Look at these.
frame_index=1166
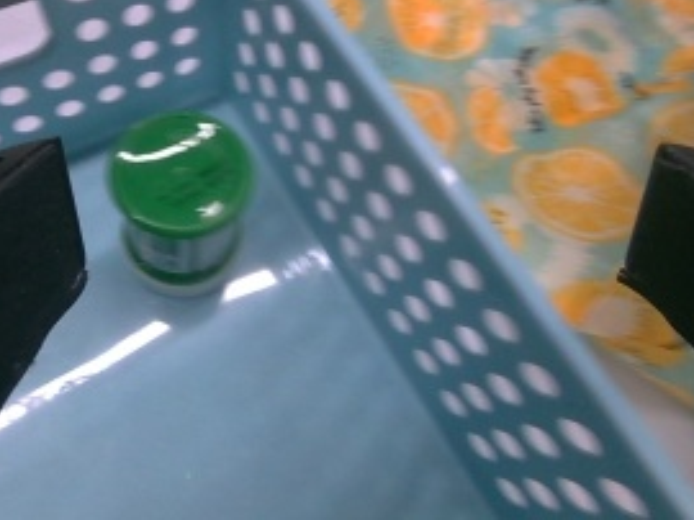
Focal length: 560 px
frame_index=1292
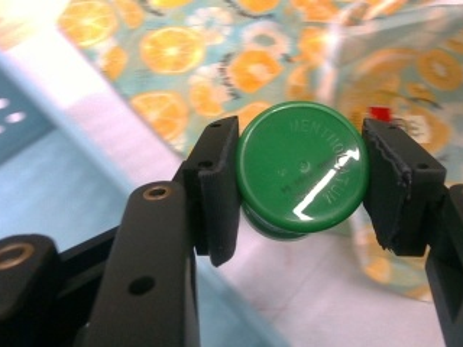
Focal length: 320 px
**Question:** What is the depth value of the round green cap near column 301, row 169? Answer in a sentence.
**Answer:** The round green cap near column 301, row 169 lies at roughly 3.3 inches from the camera.

